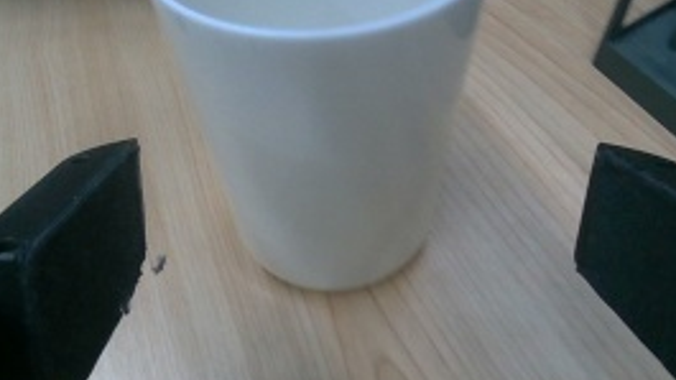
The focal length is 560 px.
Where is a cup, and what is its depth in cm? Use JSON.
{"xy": [322, 57], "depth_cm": 9.9}
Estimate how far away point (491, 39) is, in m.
0.242
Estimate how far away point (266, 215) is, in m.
0.146
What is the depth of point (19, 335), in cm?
6.3
